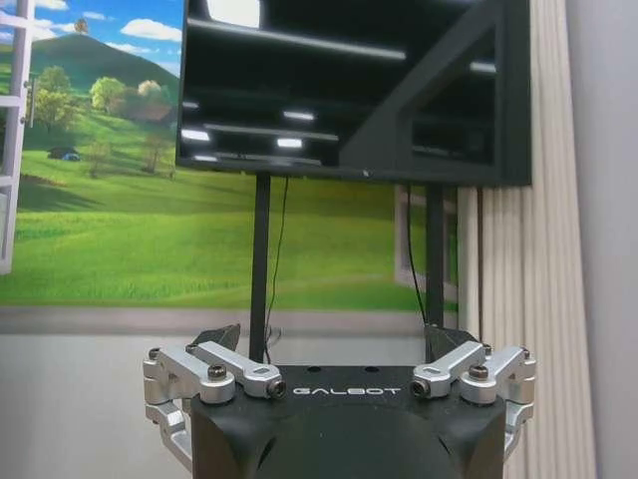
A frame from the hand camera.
- depth at the spot at (492, 318): 44 inches
- spatial distance the spot at (400, 118) to the spot at (161, 78): 30 inches
- depth of the spot at (300, 306): 48 inches
